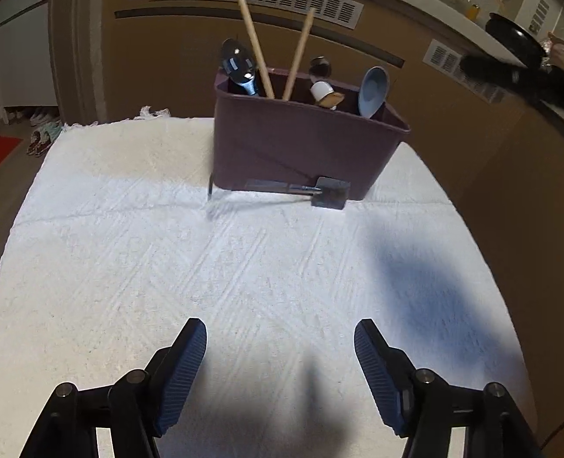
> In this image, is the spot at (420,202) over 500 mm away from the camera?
no
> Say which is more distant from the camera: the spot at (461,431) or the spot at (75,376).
the spot at (461,431)
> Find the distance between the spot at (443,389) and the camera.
61 mm
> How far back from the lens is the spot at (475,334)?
228 mm
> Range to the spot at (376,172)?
275 mm
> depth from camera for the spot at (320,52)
594 mm
